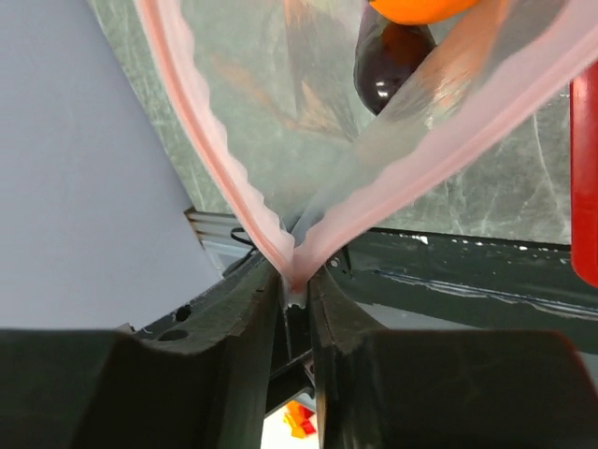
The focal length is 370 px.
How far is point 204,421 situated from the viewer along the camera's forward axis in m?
0.062

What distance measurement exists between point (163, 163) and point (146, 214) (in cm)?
10.3

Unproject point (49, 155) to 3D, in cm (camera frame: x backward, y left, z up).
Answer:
(-57.0, 40.2, 10.5)

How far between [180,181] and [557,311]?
638 mm

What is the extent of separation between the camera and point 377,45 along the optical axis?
0.707 ft

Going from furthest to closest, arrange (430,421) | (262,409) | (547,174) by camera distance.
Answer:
(547,174)
(262,409)
(430,421)

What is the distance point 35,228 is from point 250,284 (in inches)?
23.74

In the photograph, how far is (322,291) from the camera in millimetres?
106

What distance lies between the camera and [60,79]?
574mm

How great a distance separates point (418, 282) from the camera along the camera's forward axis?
1.437ft

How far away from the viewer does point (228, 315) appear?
88mm

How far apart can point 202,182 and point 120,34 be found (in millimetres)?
255

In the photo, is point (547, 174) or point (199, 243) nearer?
point (547, 174)

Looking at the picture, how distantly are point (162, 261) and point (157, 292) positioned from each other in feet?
0.197

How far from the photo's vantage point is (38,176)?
0.561 meters

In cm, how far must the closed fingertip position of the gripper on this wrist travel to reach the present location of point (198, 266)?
65.8

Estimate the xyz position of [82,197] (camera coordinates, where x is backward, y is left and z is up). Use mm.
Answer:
(-606, 372, 41)

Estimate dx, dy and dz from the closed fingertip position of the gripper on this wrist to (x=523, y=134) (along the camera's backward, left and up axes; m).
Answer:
(-0.133, -0.174, 0.087)

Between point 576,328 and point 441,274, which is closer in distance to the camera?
point 576,328

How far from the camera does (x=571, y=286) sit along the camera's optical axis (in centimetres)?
32.0

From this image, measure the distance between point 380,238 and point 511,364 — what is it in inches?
16.29

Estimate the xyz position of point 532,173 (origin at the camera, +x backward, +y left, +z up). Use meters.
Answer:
(-0.294, -0.182, 0.040)

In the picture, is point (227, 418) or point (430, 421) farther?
point (227, 418)

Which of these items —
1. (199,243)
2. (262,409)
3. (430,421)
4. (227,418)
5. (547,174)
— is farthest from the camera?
(199,243)

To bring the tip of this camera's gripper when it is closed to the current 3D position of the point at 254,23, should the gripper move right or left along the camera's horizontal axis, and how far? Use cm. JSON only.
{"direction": "left", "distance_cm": 4.9}

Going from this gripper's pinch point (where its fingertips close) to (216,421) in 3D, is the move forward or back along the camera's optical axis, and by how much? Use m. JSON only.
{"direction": "back", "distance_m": 0.082}

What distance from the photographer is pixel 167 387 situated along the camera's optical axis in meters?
0.049
